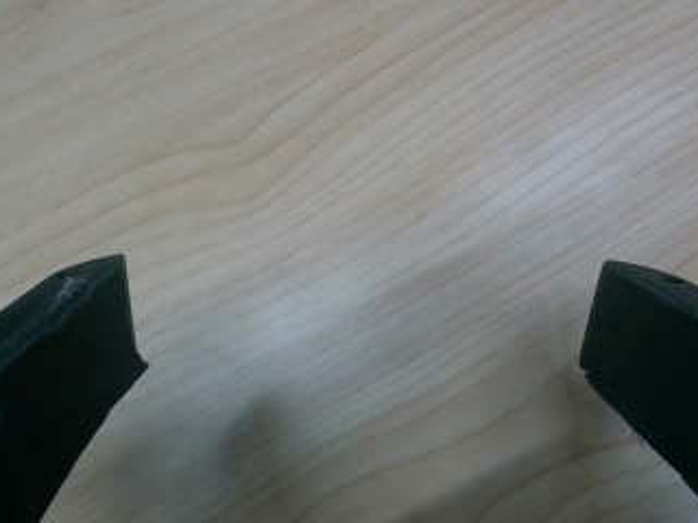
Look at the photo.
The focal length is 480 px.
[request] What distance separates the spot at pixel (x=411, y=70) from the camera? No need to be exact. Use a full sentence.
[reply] From the look of it, the spot at pixel (x=411, y=70) is 6 inches from the camera.
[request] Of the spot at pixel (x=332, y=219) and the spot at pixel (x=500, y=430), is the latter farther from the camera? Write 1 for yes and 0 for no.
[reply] 0
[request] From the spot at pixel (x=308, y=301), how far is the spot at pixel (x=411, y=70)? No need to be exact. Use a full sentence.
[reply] The estimated distance from the spot at pixel (x=411, y=70) to the spot at pixel (x=308, y=301) is 3 inches.
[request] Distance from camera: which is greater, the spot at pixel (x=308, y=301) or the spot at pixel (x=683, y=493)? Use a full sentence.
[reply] Out of the spot at pixel (x=308, y=301) and the spot at pixel (x=683, y=493), the one further from the camera is the spot at pixel (x=308, y=301).
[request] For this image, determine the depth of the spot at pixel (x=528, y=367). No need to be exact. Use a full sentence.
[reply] The distance between the lens and the spot at pixel (x=528, y=367) is 4 inches.
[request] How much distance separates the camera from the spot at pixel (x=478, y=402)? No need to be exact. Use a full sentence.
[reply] Along the camera's viewing axis, the spot at pixel (x=478, y=402) is 4 inches out.
